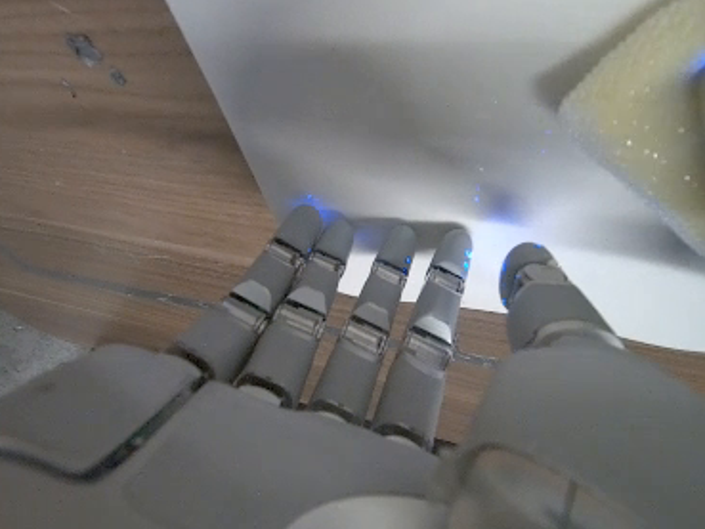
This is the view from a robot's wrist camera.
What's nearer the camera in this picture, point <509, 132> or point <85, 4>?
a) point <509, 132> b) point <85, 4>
a
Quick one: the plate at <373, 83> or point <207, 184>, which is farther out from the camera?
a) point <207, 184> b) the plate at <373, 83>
a
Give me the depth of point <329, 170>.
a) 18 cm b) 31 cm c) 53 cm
a
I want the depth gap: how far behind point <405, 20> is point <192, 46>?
3 cm
